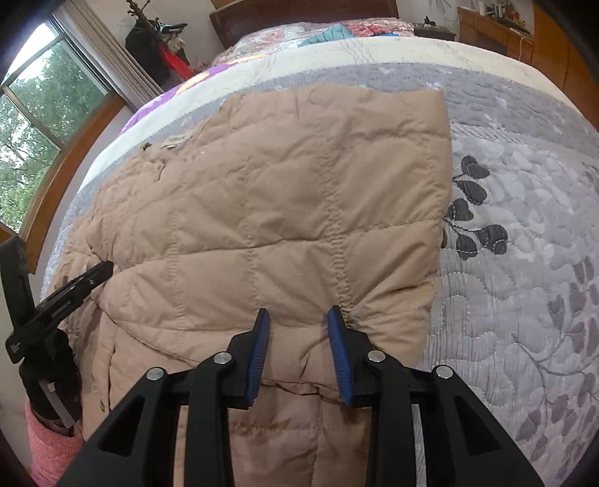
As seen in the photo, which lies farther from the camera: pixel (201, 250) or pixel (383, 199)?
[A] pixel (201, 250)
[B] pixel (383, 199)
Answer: A
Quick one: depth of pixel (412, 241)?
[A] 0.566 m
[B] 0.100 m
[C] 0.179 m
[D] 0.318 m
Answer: B
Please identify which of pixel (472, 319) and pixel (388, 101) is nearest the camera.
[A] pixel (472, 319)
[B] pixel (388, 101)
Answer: A
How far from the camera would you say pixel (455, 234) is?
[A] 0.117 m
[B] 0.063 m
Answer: A
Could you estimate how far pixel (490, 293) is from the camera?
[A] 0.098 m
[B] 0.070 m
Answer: A
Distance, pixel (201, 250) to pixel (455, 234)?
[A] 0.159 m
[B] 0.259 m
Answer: A
